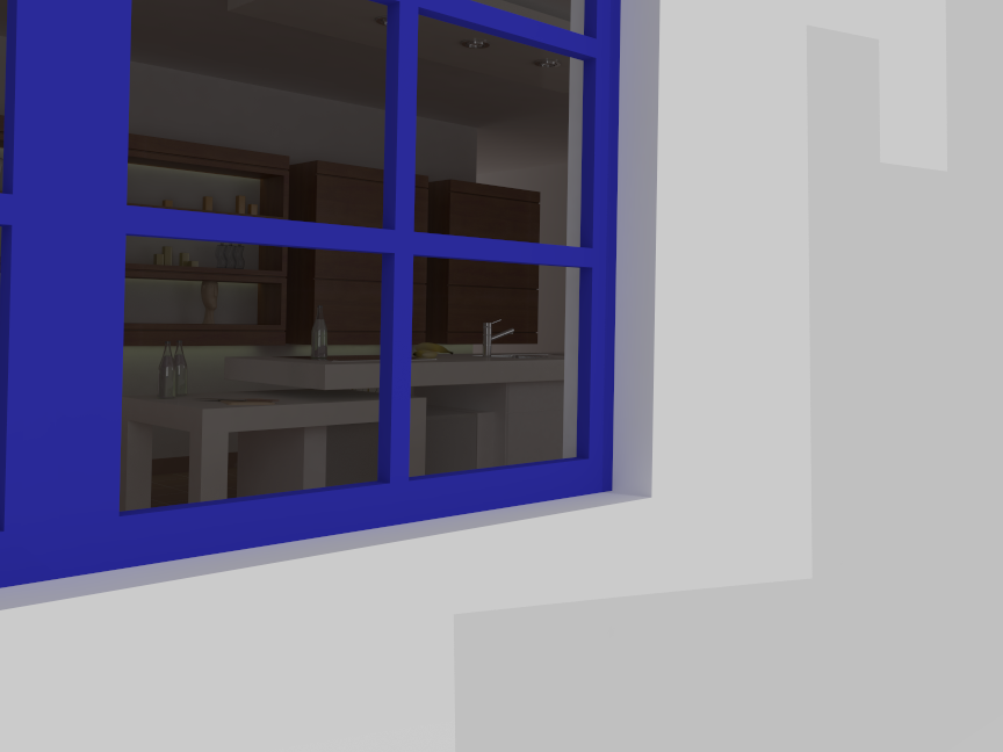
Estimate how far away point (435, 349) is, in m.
4.894
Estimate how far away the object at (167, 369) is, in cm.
415.1
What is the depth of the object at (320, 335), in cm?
449.7
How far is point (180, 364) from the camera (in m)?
4.261
